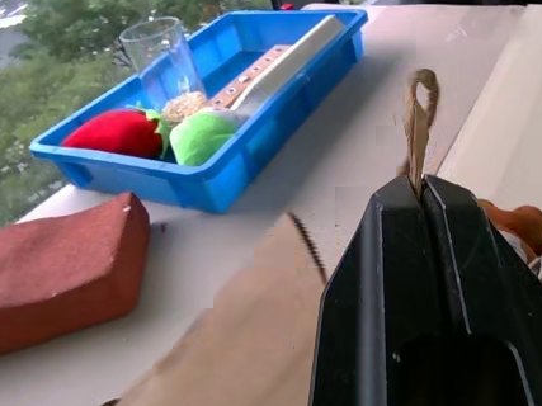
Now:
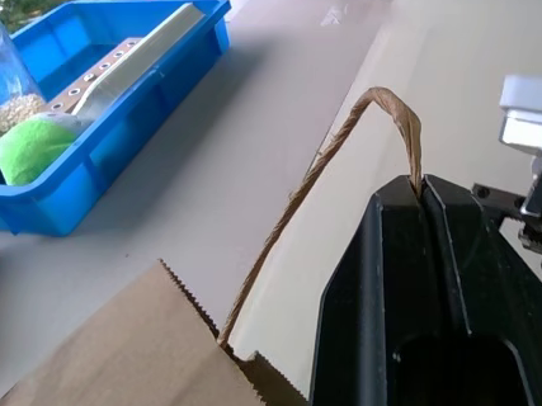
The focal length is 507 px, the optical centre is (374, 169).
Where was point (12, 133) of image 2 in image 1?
[186, 123]
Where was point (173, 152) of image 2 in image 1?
[312, 149]
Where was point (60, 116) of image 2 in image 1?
[223, 110]
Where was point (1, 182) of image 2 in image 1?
[176, 163]
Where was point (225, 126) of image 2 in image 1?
[359, 127]
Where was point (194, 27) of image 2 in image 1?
[336, 37]
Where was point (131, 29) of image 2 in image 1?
[278, 38]
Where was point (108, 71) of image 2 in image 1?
[263, 74]
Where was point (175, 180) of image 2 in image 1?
[315, 174]
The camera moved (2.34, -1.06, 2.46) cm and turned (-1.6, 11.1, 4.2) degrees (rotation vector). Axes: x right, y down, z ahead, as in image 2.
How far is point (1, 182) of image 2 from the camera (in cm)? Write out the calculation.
In image 1: (176, 163)
Lens distortion: small
Corrected for the turn = (176, 163) rotated by (1.6, -11.1, -4.2) degrees = (51, 167)
Disparity in x = 51 - 1 = 50 px
Pixels from centre = 51 - 374 = -323 px
Depth = (focal length * move right - pixels from centre * move ahead) / disparity = (507 * 2.34 - (-323) * 2.46) / 50 = (1186.38 - (-794.58)) / 50 = 1980.96 / 50 = 39.6 cm
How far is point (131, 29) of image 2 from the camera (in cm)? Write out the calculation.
In image 1: (278, 38)
Lens distortion: small
Corrected for the turn = (278, 38) rotated by (1.6, -11.1, -4.2) degrees = (159, 26)
Disparity in x = 159 - 131 = 28 px
Pixels from centre = 159 - 374 = -215 px
Depth = (focal length * move right - pixels from centre * move ahead) / disparity = (507 * 2.34 - (-215) * 2.46) / 28 = (1186.38 - (-528.9)) / 28 = 1715.28 / 28 = 61.3 cm
